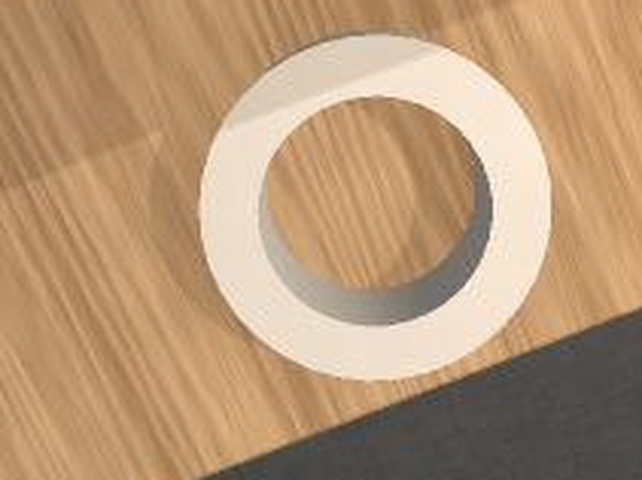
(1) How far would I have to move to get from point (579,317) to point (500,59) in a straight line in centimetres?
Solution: 10.1 centimetres
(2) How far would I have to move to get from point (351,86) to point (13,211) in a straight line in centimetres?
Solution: 14.1 centimetres
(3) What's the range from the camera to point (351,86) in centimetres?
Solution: 36.2 centimetres
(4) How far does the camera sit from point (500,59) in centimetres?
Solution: 40.7 centimetres
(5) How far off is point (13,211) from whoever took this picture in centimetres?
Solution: 42.1 centimetres
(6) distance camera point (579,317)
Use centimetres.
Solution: 42.6 centimetres
